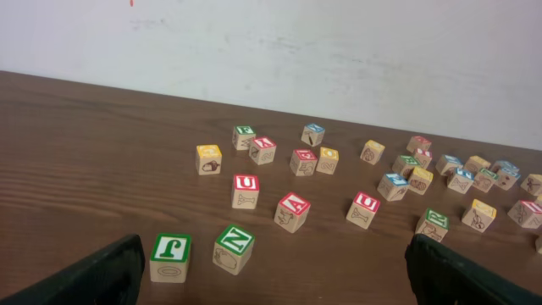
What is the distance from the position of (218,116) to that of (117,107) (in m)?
0.182

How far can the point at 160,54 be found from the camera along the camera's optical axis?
54.2 cm

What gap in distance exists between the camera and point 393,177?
0.417 m

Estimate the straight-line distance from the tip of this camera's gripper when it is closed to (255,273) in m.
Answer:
0.196

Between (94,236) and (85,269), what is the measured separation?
0.246 meters

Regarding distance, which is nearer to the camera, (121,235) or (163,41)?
(121,235)

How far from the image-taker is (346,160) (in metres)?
0.493

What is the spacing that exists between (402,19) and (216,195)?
1.636 feet

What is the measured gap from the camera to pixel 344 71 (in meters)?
0.590

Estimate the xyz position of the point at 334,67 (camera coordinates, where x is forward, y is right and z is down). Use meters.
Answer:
(0.584, 0.129, -0.182)

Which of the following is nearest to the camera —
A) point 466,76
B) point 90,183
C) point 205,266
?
point 205,266

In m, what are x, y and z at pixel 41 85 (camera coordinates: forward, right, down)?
(0.514, -0.439, -0.129)

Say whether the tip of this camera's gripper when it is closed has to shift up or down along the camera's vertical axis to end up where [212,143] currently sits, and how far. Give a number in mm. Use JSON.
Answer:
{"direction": "up", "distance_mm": 50}

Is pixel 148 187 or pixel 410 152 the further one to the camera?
pixel 410 152

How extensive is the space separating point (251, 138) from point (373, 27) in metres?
0.342

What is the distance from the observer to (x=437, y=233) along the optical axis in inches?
13.49

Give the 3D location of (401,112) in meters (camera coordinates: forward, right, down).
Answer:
(0.656, 0.308, -0.098)

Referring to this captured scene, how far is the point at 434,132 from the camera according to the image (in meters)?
0.694

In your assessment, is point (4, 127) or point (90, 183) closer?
point (90, 183)

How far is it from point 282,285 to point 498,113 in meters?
0.727

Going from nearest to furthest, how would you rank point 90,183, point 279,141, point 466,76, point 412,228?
point 90,183 < point 412,228 < point 279,141 < point 466,76

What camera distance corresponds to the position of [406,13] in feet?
1.766

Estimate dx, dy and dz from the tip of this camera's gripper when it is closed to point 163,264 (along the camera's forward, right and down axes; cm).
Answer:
(13.6, -9.2, 6.1)

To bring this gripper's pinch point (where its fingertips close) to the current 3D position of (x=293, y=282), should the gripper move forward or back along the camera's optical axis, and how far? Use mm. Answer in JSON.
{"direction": "forward", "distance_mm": 175}

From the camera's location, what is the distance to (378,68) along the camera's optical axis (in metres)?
0.593

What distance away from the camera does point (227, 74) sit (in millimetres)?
573

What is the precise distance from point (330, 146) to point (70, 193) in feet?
1.343
